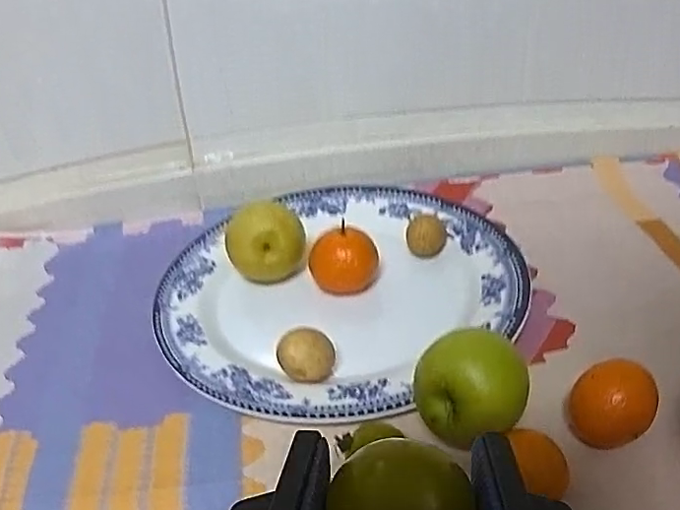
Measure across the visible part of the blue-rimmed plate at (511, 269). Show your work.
True span ≈ 21.6 cm
Opposite edges: (151, 325), (529, 285)
Span in the image = √((529 - 151)² + (325 - 285)²) = 380 px
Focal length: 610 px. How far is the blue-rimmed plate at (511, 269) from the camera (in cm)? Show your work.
Depth = focal length · true span / span in the image = 610 · 21.6 / 380 = 34.7 cm
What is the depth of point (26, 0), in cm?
32.0
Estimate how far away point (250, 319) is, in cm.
34.0
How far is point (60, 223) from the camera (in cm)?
40.8
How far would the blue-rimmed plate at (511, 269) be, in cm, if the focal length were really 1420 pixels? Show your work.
Depth = focal length · true span / span in the image = 1420 · 21.6 / 380 = 80.7 cm
